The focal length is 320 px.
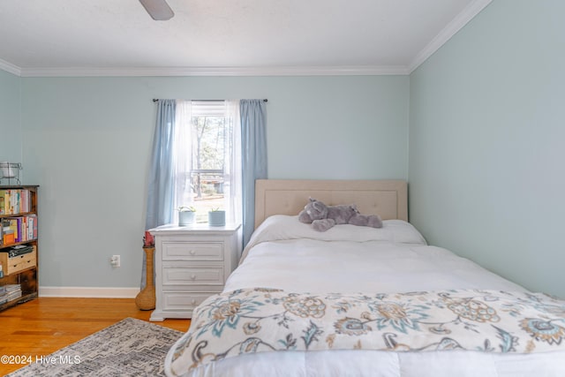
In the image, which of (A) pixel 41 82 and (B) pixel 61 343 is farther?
(A) pixel 41 82

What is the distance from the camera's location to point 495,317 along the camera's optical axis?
1.03m

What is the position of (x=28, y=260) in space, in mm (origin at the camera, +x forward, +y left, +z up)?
(3248, 2591, -739)

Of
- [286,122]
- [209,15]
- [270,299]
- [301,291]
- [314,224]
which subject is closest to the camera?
[270,299]

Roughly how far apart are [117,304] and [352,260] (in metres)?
2.52

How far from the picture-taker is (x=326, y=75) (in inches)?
131

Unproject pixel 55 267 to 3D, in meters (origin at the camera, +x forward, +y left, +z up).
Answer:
(3.43, 2.45, -0.85)

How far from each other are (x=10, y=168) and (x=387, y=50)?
3.82m

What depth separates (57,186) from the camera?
342 centimetres

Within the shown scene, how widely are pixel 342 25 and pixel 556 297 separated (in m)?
2.11

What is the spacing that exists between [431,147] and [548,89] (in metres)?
1.27

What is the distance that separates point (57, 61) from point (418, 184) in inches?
148

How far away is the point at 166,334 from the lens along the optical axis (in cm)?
256

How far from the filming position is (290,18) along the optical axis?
230cm

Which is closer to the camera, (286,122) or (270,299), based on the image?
(270,299)

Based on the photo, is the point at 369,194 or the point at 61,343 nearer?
the point at 61,343

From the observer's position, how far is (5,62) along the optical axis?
3.18m

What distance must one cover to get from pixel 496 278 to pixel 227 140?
103 inches

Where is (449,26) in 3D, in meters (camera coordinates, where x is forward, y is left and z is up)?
(2.36, -1.24, 1.21)

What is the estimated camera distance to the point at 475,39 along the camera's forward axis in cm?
210

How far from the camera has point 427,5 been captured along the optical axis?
2117 millimetres

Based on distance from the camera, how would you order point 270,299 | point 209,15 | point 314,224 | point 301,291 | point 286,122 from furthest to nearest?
point 286,122 → point 314,224 → point 209,15 → point 301,291 → point 270,299

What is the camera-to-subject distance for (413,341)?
96cm
